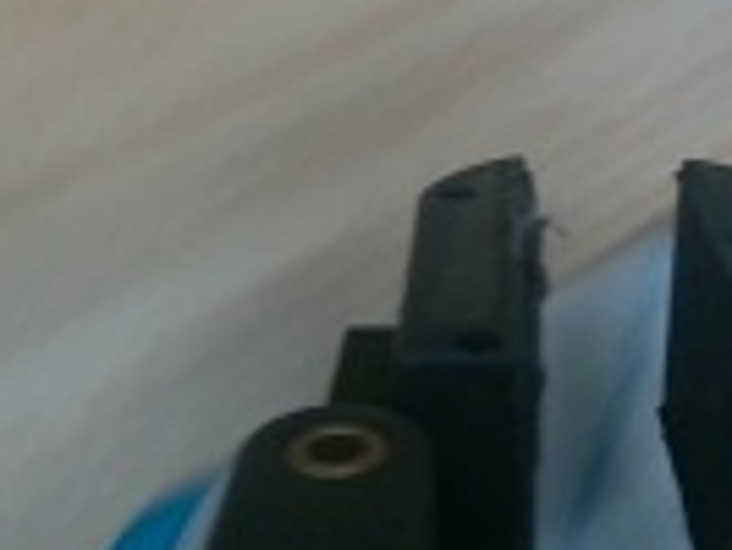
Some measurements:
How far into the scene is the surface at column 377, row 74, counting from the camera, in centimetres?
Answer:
14.2
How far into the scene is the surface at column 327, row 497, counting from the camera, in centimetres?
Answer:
7.1
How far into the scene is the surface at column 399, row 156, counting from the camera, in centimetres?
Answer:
13.8
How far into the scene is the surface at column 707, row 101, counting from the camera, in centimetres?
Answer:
13.6
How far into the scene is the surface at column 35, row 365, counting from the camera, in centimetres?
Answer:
13.6
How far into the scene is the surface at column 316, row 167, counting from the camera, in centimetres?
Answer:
13.9
